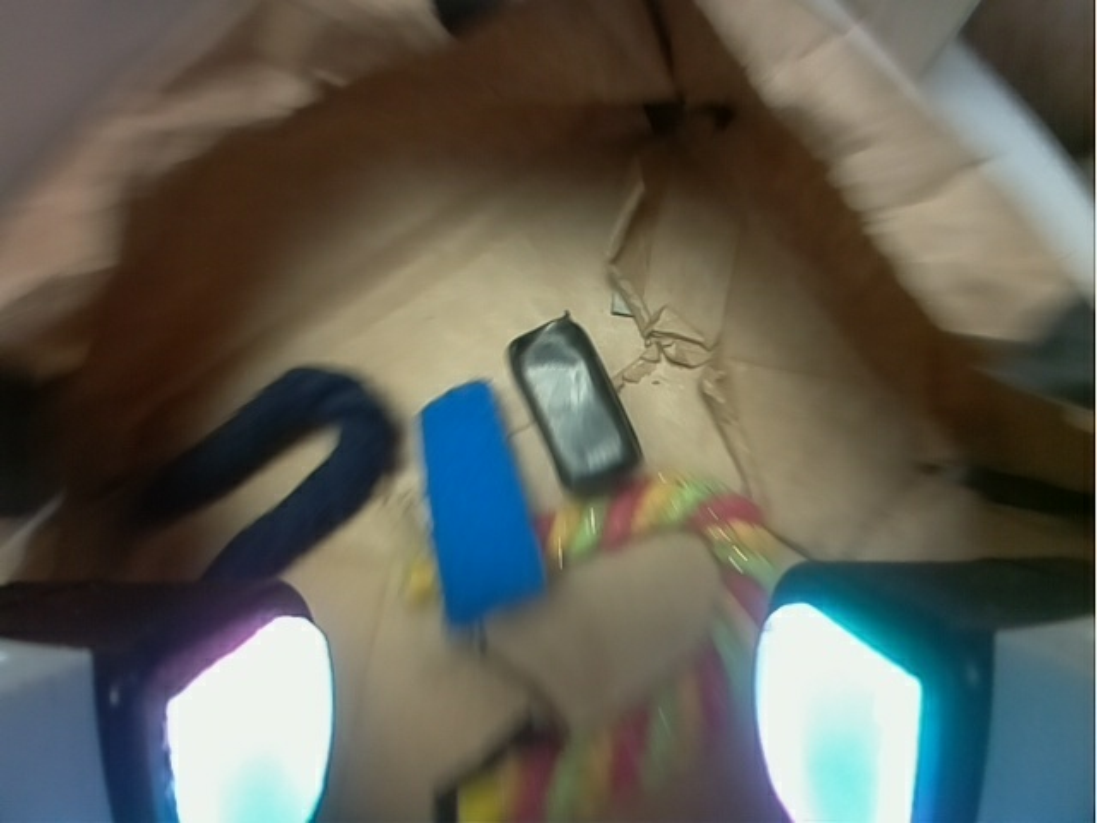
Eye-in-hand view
A vertical line starts at the photo's centre and slides sideways. To cross the paper bag at (821, 156) before reaching a side edge, which way should it slide, left or right?
Options: left | right
Answer: right
In a selfie-style mirrored version of this photo, is the paper bag at (821, 156) on the right side?
Options: no | yes
Answer: no
